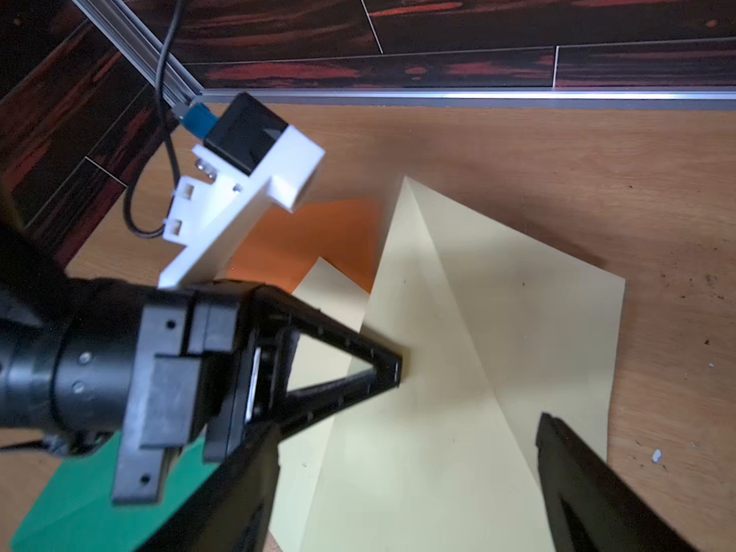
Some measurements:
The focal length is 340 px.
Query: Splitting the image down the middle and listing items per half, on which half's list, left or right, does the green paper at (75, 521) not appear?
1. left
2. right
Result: 2
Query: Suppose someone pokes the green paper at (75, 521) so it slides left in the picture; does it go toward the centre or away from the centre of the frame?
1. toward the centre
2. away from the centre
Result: 2
